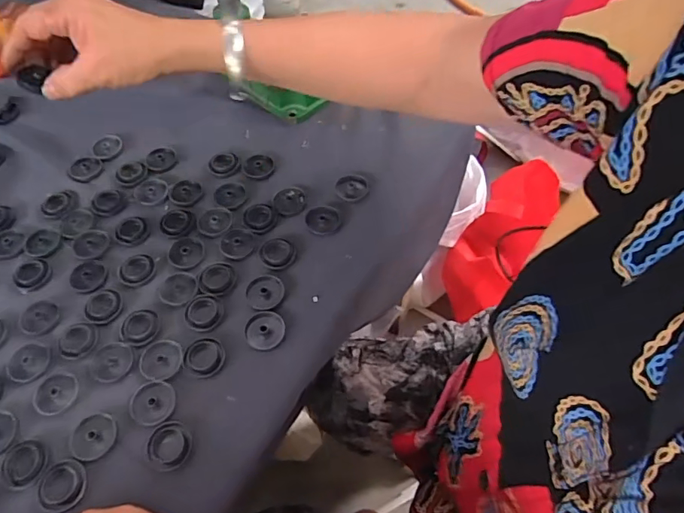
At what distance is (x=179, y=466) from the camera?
0.337m

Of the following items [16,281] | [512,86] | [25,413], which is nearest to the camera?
[512,86]

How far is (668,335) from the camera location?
8.37 inches

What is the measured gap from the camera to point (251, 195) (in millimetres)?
480

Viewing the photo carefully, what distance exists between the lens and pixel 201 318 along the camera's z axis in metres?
0.403

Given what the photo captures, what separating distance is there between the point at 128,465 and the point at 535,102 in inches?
14.66

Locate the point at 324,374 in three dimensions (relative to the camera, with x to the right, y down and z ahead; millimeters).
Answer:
(-18, 115, 470)

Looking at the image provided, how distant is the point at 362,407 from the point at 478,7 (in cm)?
157.0

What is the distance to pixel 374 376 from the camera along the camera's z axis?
18.17 inches

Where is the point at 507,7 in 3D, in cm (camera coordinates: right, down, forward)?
(54.5, -82.7, 163.9)

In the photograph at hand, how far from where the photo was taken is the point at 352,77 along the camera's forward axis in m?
0.400

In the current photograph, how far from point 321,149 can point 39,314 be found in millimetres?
312

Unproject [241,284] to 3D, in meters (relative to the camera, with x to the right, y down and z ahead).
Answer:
(-0.089, 0.025, 0.422)

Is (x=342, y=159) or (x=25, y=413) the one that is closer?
(x=25, y=413)

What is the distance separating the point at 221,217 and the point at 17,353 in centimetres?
20.8

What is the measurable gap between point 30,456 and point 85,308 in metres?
0.122

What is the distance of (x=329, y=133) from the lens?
1.741 ft

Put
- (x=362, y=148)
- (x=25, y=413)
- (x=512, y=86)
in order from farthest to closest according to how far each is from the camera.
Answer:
(x=362, y=148), (x=25, y=413), (x=512, y=86)

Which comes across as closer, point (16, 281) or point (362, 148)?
point (16, 281)

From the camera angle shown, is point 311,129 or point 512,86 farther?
point 311,129

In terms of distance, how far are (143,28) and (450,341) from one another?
0.391 metres

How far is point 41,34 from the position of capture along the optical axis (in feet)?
1.142

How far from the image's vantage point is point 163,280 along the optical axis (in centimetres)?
42.4
